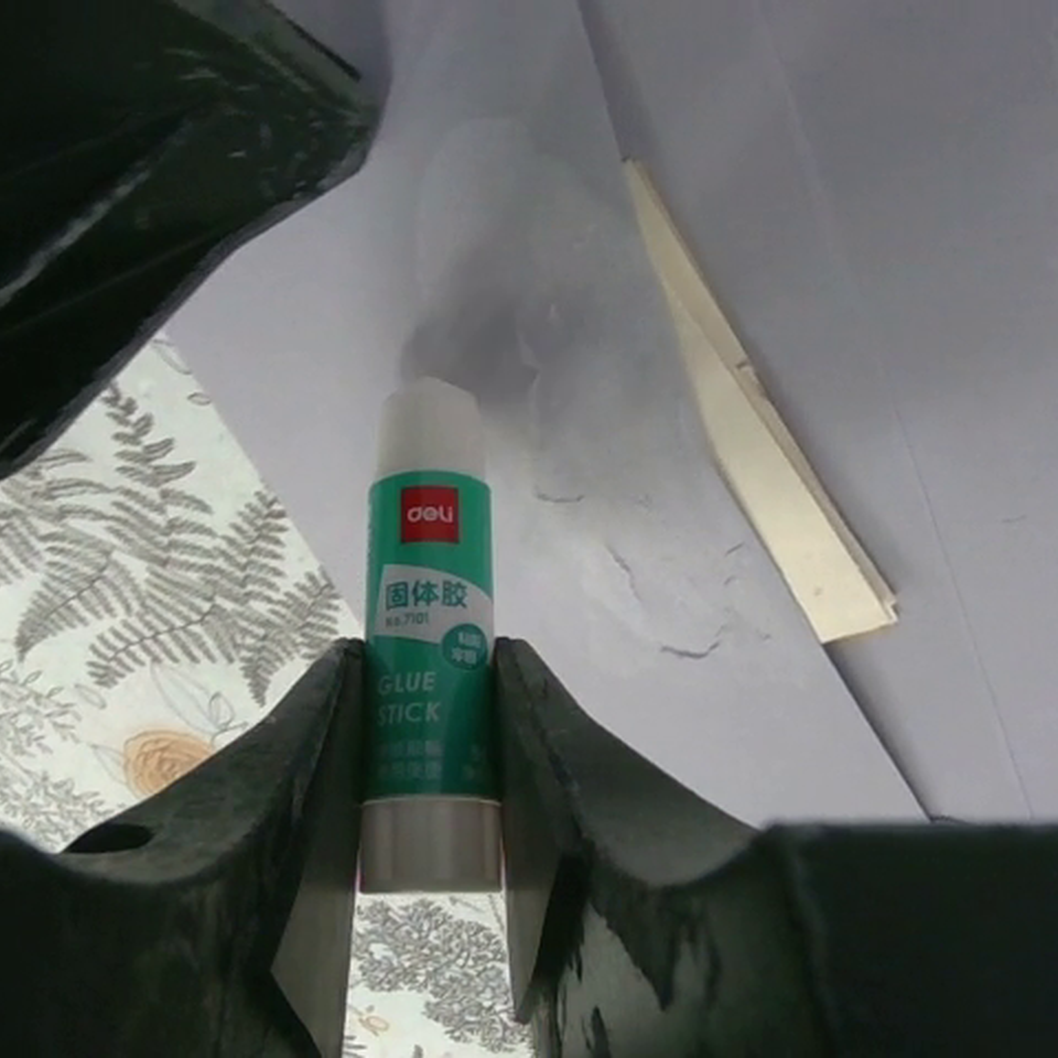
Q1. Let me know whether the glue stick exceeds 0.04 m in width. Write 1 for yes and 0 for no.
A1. 0

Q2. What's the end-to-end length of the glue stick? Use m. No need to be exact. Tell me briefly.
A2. Approximately 0.07 m.

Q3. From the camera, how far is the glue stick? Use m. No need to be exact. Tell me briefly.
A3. 0.12 m, roughly.

